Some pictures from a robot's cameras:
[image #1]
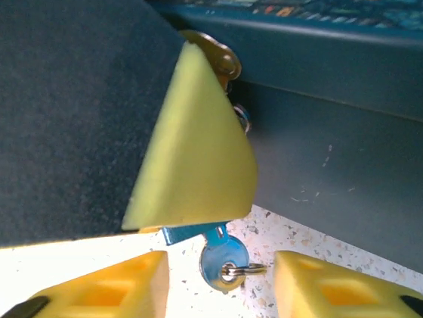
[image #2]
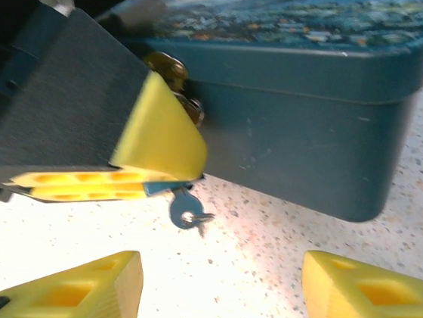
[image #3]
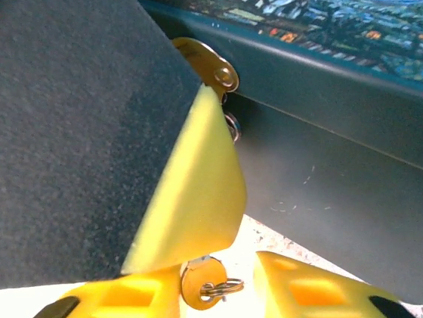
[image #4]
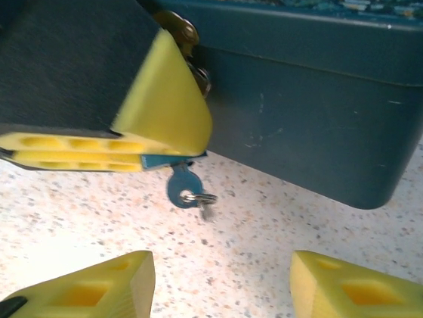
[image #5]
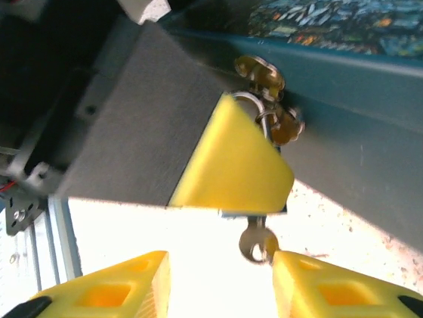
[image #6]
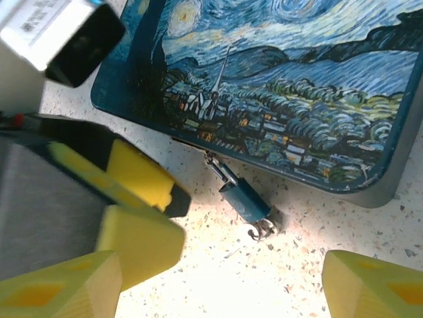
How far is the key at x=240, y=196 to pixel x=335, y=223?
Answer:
5.4 cm
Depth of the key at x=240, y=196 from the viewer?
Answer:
16.6 cm
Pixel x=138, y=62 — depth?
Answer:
18.1 cm
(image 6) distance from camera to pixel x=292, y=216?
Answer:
17.3 cm
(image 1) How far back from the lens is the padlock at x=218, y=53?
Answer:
7.1 cm
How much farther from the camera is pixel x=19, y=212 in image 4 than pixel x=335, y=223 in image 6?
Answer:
5.6 cm
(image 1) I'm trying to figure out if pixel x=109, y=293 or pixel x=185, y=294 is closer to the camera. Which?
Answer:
pixel x=109, y=293
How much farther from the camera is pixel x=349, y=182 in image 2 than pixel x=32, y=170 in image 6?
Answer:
2.3 cm
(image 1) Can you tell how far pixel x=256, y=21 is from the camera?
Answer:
6.1 cm
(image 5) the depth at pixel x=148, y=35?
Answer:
8.7 cm
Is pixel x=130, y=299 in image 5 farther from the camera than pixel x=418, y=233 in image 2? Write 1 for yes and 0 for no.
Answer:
0
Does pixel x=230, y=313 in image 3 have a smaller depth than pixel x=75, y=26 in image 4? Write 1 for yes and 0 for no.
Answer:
0
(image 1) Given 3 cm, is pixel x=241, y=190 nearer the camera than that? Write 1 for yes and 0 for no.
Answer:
0
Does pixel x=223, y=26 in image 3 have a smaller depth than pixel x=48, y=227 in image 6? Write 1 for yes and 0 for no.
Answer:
1
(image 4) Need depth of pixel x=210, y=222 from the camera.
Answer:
19.8 cm
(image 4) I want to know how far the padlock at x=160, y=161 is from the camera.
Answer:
10.5 cm
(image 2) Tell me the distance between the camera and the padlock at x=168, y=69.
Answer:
12.0 cm
